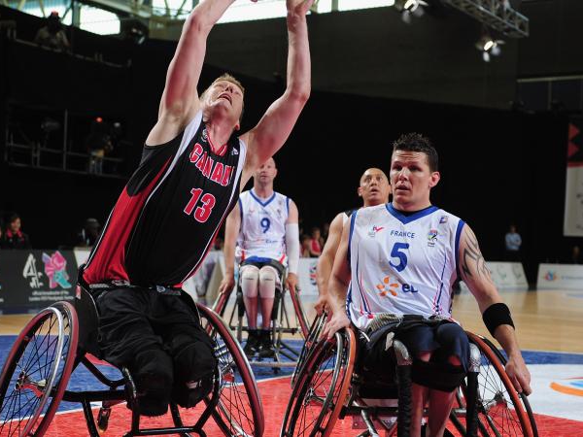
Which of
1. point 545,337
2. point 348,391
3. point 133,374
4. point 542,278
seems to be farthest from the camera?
point 542,278

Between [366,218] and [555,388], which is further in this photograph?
[555,388]

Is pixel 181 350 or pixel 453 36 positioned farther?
pixel 453 36

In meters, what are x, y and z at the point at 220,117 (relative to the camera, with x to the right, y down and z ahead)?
(-0.26, -0.37, 3.18)

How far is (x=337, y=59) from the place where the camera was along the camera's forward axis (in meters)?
23.3

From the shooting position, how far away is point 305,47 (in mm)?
3370

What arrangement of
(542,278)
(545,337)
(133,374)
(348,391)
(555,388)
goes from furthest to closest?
(542,278)
(545,337)
(555,388)
(348,391)
(133,374)

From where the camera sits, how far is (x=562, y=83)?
73.9ft

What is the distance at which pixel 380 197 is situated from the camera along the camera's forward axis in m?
5.55

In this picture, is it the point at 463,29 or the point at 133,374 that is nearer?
the point at 133,374

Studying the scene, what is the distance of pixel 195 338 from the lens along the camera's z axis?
297 cm

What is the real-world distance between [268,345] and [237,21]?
58.8ft

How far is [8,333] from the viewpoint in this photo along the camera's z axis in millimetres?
7779

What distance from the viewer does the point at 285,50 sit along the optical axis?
22746 millimetres

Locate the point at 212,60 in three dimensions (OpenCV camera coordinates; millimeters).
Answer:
(-2188, -4363, 23713)

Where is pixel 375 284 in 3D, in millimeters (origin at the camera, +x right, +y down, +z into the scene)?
(332, 259, 3420)

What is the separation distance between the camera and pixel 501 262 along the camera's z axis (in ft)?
68.7

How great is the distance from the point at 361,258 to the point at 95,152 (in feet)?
40.7

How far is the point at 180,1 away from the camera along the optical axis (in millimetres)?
21749

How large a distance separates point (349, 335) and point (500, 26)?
654 inches

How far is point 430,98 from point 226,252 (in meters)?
17.2

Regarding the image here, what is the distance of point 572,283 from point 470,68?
607 cm

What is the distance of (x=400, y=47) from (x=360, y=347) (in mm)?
20356
